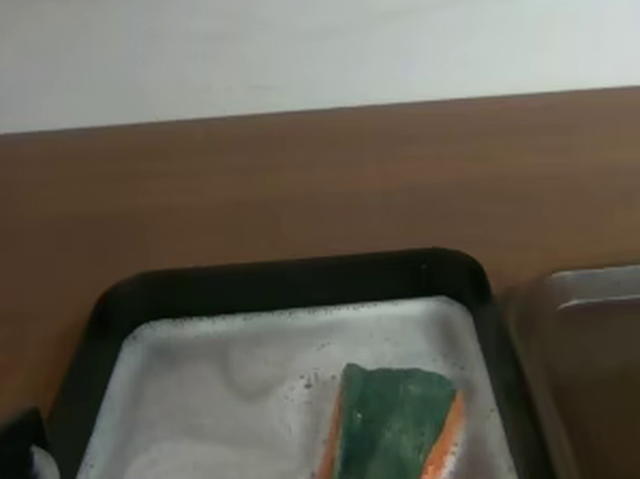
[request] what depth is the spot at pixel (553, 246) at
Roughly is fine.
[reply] Roughly 16 inches.
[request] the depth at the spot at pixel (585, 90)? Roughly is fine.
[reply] Roughly 24 inches.
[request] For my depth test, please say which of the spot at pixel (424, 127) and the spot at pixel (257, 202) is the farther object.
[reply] The spot at pixel (424, 127).
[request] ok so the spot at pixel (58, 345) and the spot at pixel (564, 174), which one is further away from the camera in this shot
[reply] The spot at pixel (564, 174).
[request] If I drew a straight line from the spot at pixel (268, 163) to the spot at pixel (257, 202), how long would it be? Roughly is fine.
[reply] Roughly 2 inches.
